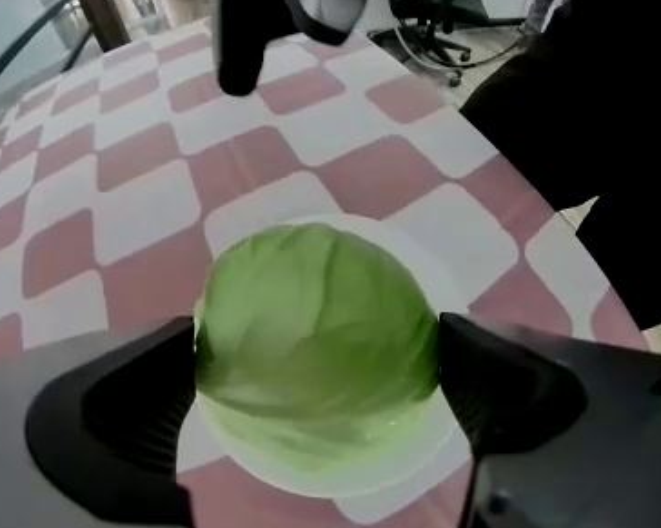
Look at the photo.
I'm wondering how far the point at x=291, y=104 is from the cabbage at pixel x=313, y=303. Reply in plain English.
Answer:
The point at x=291, y=104 lies at a distance from the cabbage at pixel x=313, y=303 of about 21.3 centimetres.
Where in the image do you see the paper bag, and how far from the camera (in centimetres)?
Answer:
This photo doesn't show any paper bag.
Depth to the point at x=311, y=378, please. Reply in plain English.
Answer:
The distance from the camera to the point at x=311, y=378 is 8.5 centimetres.
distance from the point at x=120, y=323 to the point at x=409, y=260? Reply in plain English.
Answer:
Straight-line distance, the point at x=120, y=323 to the point at x=409, y=260: 18.5 centimetres.
